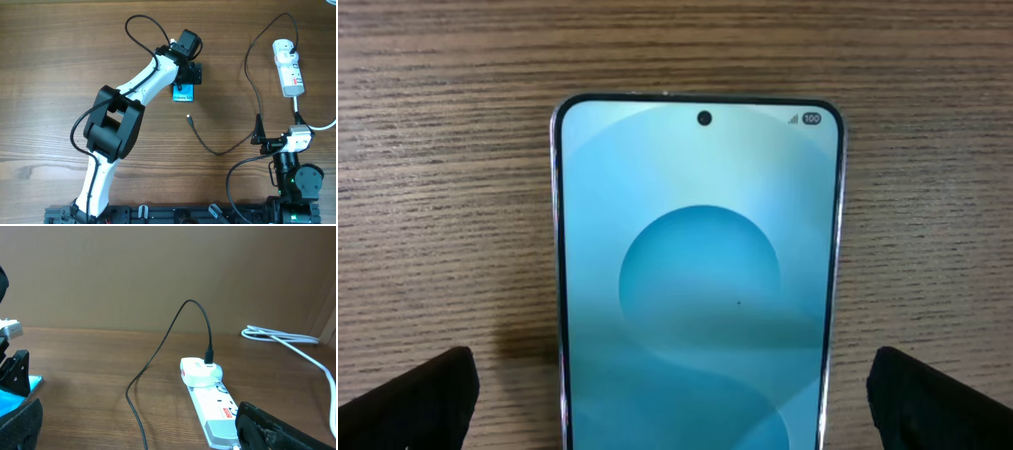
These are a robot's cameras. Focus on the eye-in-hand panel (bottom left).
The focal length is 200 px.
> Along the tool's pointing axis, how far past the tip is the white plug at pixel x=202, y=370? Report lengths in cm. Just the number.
22.8
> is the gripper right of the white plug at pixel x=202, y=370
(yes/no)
no
